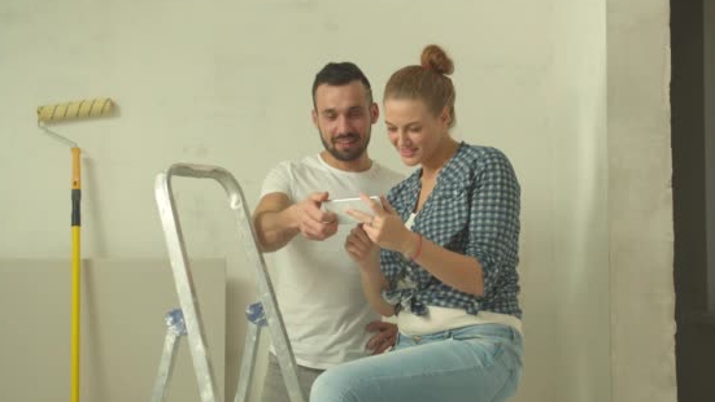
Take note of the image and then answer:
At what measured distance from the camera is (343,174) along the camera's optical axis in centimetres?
195

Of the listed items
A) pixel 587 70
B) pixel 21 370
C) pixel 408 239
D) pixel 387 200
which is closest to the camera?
pixel 408 239

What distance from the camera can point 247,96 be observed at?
103 inches

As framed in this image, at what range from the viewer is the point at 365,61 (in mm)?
2582

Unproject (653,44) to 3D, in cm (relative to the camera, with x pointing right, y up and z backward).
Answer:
(71, 38, -179)

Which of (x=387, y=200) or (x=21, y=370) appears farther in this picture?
(x=21, y=370)

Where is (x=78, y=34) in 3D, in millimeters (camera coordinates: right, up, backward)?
(-1008, 602, -2688)

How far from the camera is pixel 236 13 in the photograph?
2.64 meters

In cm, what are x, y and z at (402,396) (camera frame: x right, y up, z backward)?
(7, -30, -116)

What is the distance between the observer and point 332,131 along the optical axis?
190 centimetres

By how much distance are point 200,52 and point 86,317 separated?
1.00 meters

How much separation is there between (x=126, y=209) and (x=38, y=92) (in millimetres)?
544

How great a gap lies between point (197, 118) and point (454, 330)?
159 centimetres

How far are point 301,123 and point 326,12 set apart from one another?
0.40 metres

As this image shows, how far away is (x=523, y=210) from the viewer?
2.51 meters

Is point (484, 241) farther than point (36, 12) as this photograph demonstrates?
No

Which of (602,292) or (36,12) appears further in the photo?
(36,12)

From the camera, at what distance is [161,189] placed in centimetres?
138

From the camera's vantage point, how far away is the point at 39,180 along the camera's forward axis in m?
2.67

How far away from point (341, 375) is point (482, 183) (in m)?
0.45

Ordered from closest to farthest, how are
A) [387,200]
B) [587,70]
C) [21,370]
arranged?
1. [387,200]
2. [587,70]
3. [21,370]

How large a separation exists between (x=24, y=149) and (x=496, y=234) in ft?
6.57

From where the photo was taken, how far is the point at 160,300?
2489 millimetres
